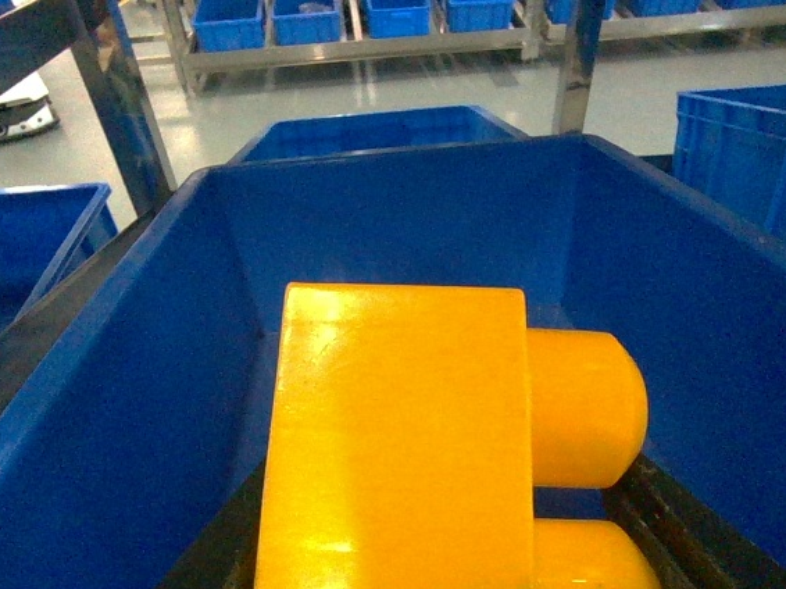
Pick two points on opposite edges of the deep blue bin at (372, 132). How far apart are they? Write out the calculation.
Real size ≈ 34.9 cm
Edge pixels: (247, 143), (502, 121)
Size in pixels = √((502 - 247)² + (143 - 121)²) = 256 px
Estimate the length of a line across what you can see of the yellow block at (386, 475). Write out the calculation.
Real size ≈ 3.3 cm
Edge pixels: (265, 475), (531, 475)
Size in pixels = 531 - 265 = 266 px
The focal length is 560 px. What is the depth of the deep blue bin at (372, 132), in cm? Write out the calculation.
Depth = focal length · real size / size in pixels = 560 · 34.9 / 256 = 76.3 cm
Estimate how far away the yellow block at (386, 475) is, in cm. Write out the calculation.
Depth = focal length · real size / size in pixels = 560 · 3.3 / 266 = 6.9 cm
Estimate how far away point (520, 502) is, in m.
0.069
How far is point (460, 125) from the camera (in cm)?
82.9
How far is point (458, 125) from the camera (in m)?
0.829
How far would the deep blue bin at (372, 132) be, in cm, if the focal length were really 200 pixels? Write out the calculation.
Depth = focal length · real size / size in pixels = 200 · 34.9 / 256 = 27.3 cm
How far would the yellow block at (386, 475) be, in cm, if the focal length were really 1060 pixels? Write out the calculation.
Depth = focal length · real size / size in pixels = 1060 · 3.3 / 266 = 13.2 cm
